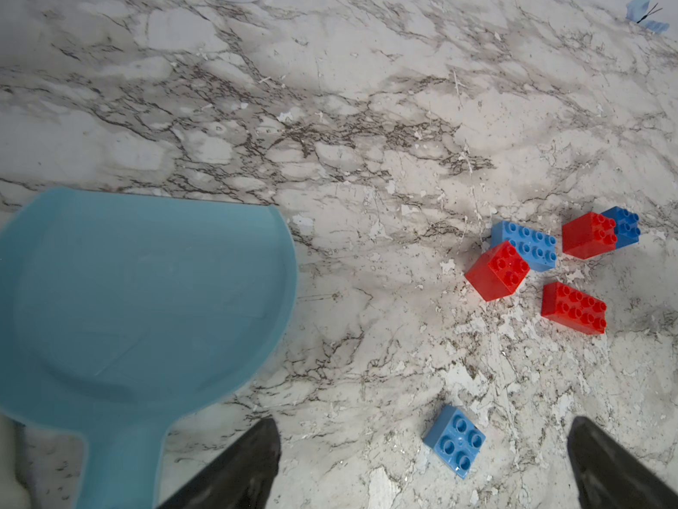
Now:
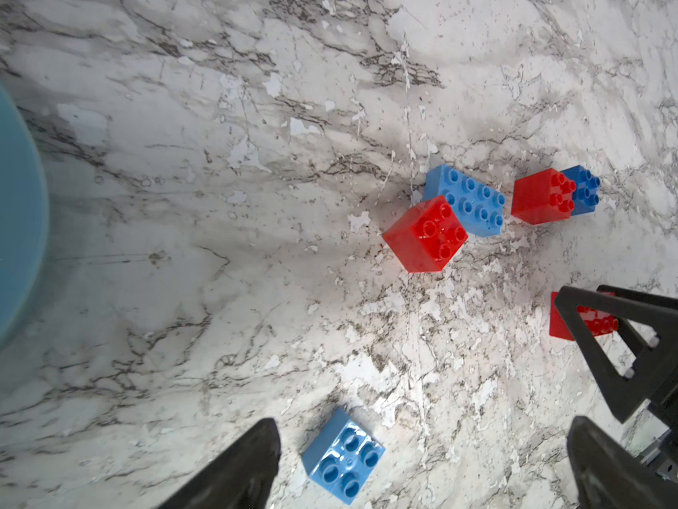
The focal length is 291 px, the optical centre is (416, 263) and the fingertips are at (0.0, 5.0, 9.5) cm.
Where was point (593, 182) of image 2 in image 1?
[631, 217]
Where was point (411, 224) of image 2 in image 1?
[484, 264]
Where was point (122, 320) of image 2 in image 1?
[320, 334]
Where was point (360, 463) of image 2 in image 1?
[469, 445]
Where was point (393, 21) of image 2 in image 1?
[457, 134]
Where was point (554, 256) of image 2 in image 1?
[610, 285]
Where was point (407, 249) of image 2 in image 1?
[483, 283]
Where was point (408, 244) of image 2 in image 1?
[484, 280]
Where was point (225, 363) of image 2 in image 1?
[373, 365]
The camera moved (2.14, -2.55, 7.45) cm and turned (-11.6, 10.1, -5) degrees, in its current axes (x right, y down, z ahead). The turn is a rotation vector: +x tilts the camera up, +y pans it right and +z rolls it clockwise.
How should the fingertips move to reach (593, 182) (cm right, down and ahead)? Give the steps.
Same point in image 1: (631, 217)
Lens distortion: small
Without the rotation = (631, 217) rotated by (11.6, -10.1, 5) degrees = (573, 178)
Parallax in x = 573 - 593 = -20 px
Pixels from centre = 573 - 416 = 157 px
Depth = (focal length · move right - pixels from centre · move ahead) / parallax = (291 · 2.14 - 157 · 7.45) / (-20) = (622.74 - 1169.65) / (-20) = -546.91 / (-20) = 27.3 cm
Right of the camera ≈ 16.5 cm
Down from the camera ≈ -7.3 cm
From the fingertips = (right, down, depth) - fingertips = (16.5, -7.3, 27.3) - (0.0, 5.0, 9.5) = (16.5, -12.3, 17.8) cm
Would closing now pinch that exact spot? no
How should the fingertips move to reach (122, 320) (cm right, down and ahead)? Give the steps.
Same point in image 1: (320, 334)
Lens distortion: small
Without the rotation = (320, 334) rotated by (11.6, -10.1, 5) degrees = (259, 265)
Parallax in x = 259 - 122 = 137 px
Pixels from centre = 259 - 416 = -157 px
Depth = (focal length · move right - pixels from centre · move ahead) / parallax = (291 · 2.14 - (-157) · 7.45) / 137 = (622.74 - (-1169.65)) / 137 = 1792.39 / 137 = 13.1 cm
Right of the camera ≈ -13.3 cm
Down from the camera ≈ 2.4 cm
From the fingertips = (right, down, depth) - fingertips = (-13.3, 2.4, 13.1) - (0.0, 5.0, 9.5) = (-13.3, -2.6, 3.6) cm
Would closing now pinch that exact spot? no
